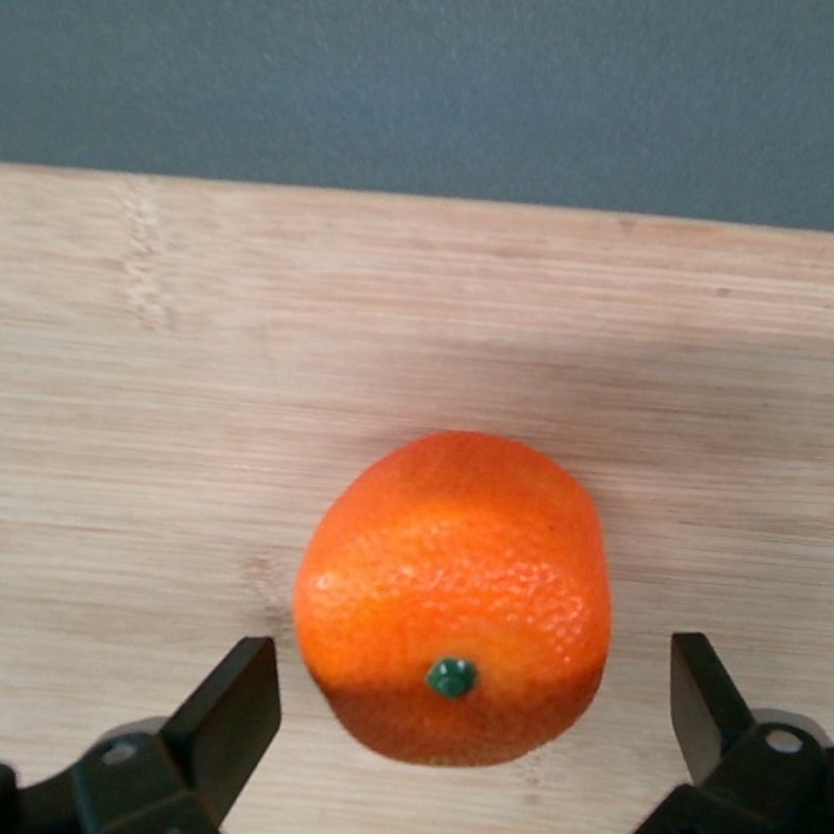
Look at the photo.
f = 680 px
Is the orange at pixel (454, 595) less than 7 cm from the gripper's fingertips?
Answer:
yes
